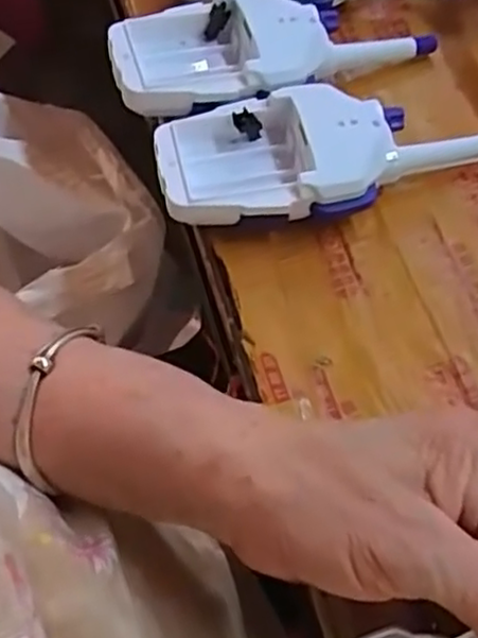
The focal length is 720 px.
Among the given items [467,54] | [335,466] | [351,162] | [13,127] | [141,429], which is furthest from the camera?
[13,127]

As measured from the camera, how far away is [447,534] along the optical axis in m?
0.204

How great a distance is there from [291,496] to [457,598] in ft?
0.173

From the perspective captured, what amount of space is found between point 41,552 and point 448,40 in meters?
0.340

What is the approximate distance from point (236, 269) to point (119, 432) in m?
0.120

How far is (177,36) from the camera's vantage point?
1.220 ft

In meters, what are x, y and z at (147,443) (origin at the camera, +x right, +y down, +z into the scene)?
(-0.030, 0.041, 0.236)

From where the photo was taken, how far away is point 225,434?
0.232m

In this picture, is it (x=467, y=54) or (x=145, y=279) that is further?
(x=145, y=279)

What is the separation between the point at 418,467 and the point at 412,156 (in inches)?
6.84

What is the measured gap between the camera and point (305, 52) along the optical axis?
1.172 ft

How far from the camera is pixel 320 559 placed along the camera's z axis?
210mm

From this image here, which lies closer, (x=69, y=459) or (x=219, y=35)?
(x=69, y=459)

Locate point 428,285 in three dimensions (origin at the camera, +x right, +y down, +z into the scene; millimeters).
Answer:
(88, -16, 334)

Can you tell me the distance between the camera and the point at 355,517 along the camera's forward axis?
0.674 feet

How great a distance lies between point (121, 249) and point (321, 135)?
203 millimetres

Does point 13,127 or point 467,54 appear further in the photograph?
point 13,127

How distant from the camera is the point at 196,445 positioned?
0.231 metres

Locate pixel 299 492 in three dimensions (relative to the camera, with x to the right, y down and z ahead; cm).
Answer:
(1.8, 5.1, 21.3)

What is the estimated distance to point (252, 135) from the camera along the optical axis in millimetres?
348

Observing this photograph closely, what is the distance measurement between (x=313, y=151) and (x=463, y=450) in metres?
0.159

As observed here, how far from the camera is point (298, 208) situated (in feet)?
1.076

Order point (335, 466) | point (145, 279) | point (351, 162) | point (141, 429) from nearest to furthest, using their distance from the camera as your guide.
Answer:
point (335, 466) → point (141, 429) → point (351, 162) → point (145, 279)
